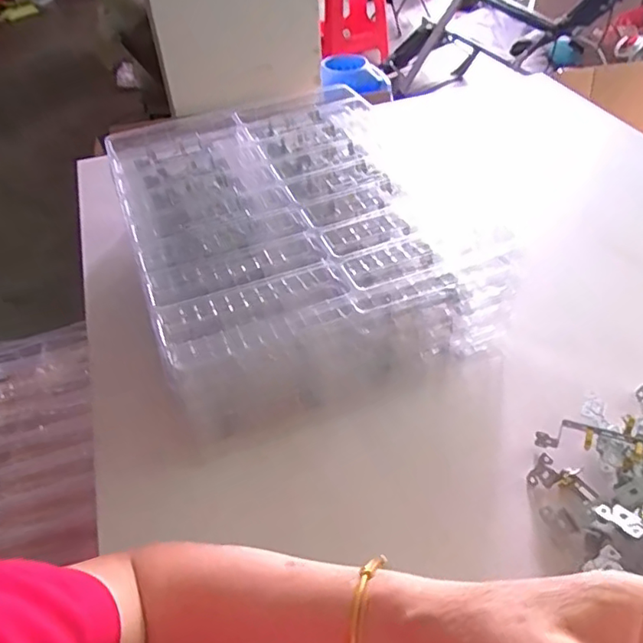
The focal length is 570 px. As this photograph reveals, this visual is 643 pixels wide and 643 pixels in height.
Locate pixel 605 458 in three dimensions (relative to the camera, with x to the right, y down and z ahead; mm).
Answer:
(248, 119, 500)

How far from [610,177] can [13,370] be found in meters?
1.092

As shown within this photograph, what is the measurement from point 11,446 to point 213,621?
0.629 m

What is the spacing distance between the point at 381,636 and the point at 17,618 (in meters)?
0.175

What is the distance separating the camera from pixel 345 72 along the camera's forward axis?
245.7cm

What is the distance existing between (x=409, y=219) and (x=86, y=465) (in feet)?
1.824

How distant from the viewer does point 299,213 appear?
1.960 feet

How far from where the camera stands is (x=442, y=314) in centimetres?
55.8

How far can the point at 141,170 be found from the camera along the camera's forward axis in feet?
2.318

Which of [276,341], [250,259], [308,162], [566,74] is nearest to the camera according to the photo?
[276,341]

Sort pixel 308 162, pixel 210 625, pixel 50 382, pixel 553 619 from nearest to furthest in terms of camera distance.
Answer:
pixel 553 619
pixel 210 625
pixel 308 162
pixel 50 382

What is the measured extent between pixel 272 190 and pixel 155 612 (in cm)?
44.7

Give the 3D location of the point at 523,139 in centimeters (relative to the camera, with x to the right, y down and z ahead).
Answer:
(40.3, -36.2, 114.1)

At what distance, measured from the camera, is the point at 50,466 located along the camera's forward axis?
80.6 cm

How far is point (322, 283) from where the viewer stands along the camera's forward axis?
0.553 metres

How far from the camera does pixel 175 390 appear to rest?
485 mm

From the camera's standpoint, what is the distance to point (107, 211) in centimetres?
101.5

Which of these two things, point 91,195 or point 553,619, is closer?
point 553,619

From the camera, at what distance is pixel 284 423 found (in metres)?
0.558

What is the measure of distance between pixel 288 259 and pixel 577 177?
2.402 feet

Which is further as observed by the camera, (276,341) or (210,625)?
(276,341)

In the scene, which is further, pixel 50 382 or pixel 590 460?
pixel 50 382

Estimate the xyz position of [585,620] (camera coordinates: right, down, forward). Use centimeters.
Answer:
(10.8, 12.2, 23.3)
